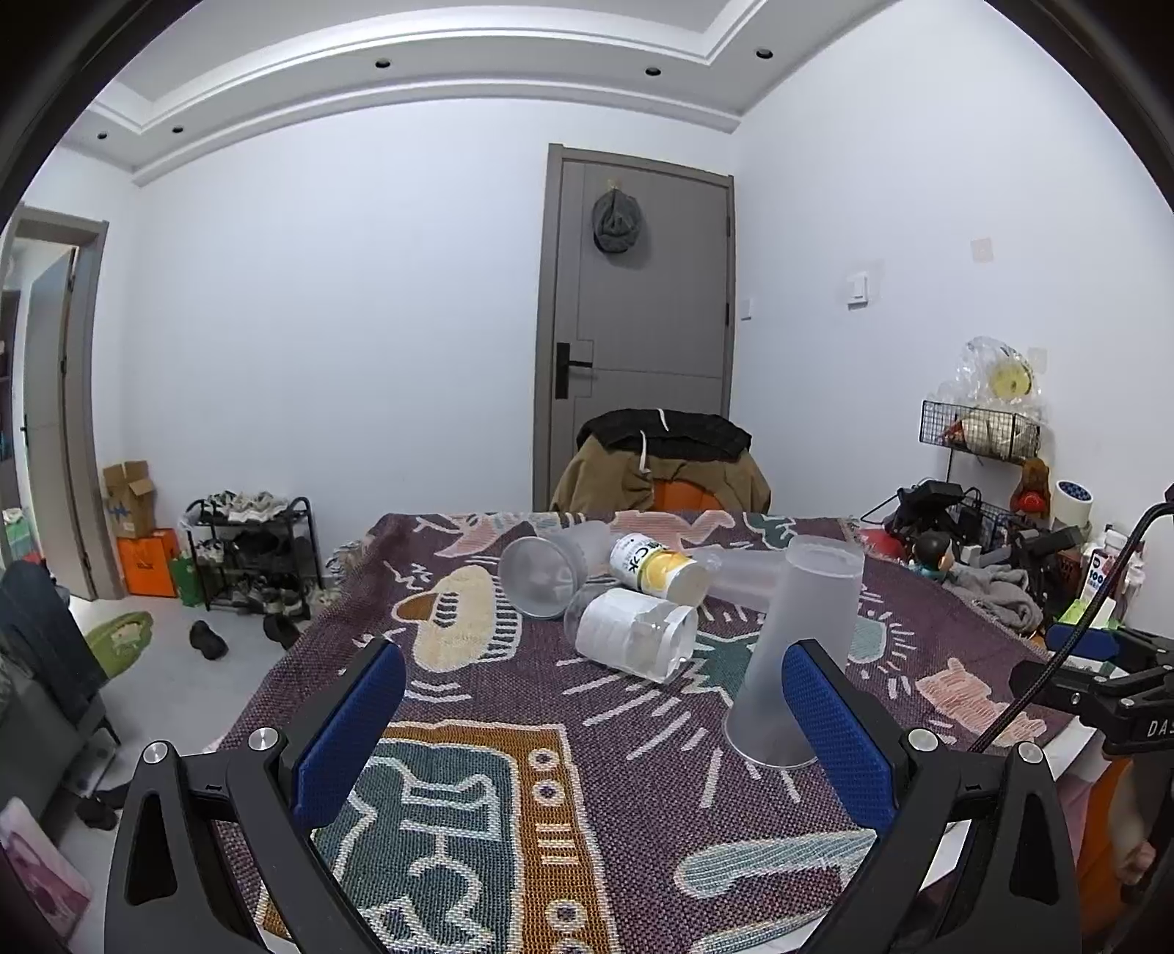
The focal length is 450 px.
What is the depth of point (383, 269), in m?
1.54
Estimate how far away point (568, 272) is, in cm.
169.2
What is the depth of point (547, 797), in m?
0.24
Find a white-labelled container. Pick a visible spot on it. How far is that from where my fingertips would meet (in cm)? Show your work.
Where the fingertips would meet: pixel (590, 627), depth: about 13.1 cm
White-labelled container: pixel (635, 635), depth: about 34.5 cm
Ahead = object depth - fingertip depth = 34.5 - 13.1 = 21.4 cm
Right of the fingertips: about 3.5 cm
Down from the fingertips: about 6.4 cm
Distance = sqrt(ahead^2 + right^2 + down^2) = sqrt(21.4^2 + 3.5^2 + 6.4^2) = 22.6 cm
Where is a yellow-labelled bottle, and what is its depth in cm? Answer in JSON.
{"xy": [657, 569], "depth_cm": 46.8}
